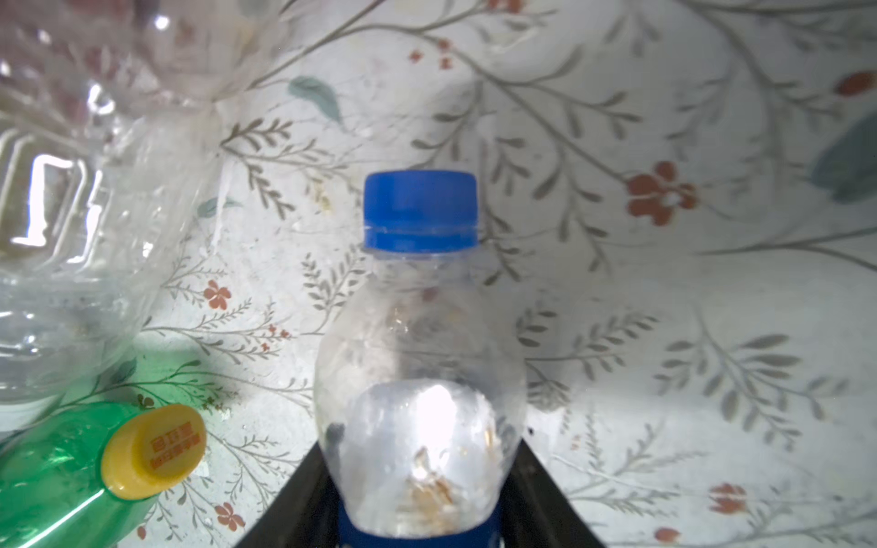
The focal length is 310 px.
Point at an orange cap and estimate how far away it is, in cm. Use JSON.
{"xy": [153, 451], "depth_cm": 11.9}
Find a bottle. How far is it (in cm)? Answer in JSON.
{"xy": [87, 469], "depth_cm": 12.7}
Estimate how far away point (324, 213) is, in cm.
12.3
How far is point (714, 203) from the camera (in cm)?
9.3
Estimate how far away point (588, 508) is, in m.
0.121
